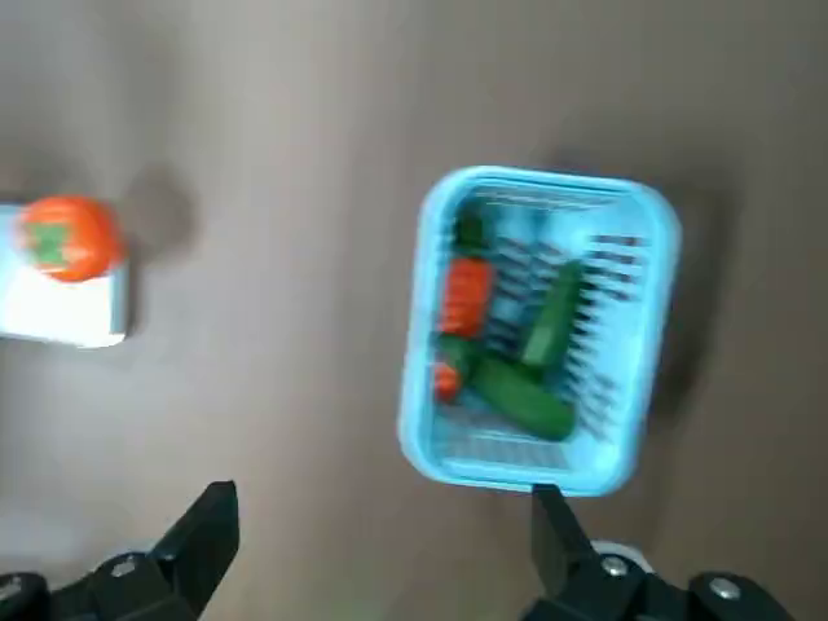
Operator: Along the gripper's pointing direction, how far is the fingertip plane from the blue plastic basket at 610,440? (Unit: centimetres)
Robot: 28.4 centimetres
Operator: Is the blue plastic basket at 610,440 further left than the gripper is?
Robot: No
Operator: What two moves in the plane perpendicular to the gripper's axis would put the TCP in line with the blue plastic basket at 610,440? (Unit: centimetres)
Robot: Right: 18.2 centimetres and down: 9.3 centimetres
